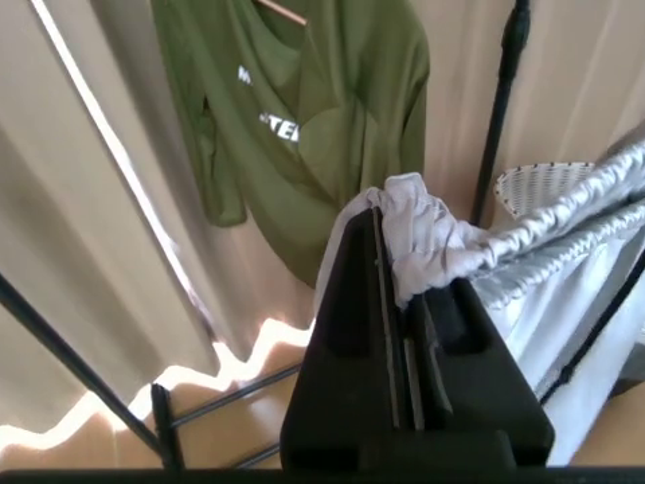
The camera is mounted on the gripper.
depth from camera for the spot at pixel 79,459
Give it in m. From the viewpoint of this photo, the spot at pixel 79,459 is 1.072 m away.
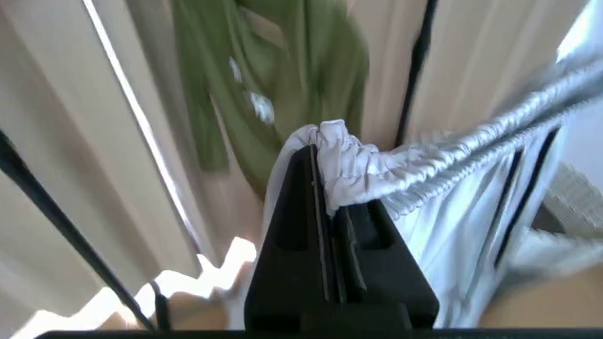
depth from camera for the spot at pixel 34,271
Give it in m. From the viewpoint of this photo, the spot at pixel 34,271 is 0.812 m away.
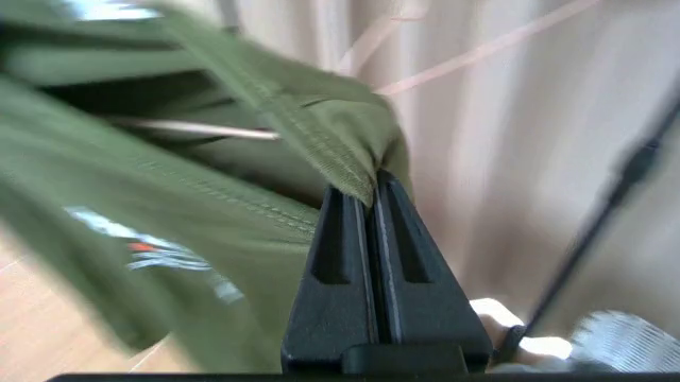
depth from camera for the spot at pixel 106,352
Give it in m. From the viewpoint of this photo, the spot at pixel 106,352 is 1.160 m away.
